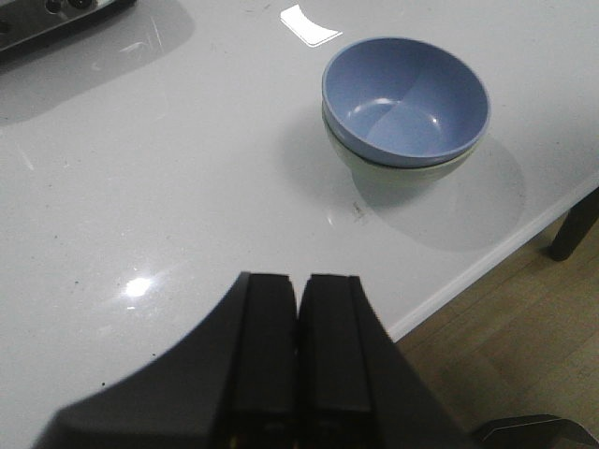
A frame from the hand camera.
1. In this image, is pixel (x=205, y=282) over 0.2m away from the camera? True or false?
true
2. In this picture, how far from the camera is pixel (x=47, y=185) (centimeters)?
42.9cm
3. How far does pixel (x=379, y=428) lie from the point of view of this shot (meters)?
0.067m
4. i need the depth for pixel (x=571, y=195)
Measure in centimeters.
38.4cm
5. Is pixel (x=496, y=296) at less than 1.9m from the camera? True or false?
true
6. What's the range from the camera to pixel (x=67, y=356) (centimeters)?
33.8cm
